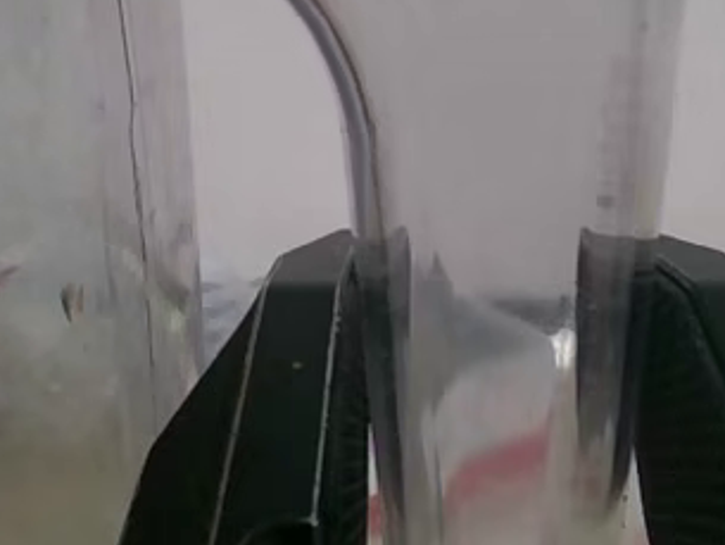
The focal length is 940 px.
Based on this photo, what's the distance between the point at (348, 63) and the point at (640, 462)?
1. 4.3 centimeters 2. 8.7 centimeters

1. 4.3 centimeters

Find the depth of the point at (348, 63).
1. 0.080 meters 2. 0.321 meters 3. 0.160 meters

1. 0.080 meters

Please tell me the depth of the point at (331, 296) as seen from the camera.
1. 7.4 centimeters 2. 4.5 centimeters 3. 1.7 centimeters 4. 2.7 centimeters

1. 7.4 centimeters

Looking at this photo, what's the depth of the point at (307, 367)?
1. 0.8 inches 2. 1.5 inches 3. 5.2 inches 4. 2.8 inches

4. 2.8 inches

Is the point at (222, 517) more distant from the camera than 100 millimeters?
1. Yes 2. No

2. No

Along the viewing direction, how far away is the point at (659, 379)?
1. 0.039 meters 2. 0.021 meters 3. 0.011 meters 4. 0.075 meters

4. 0.075 meters

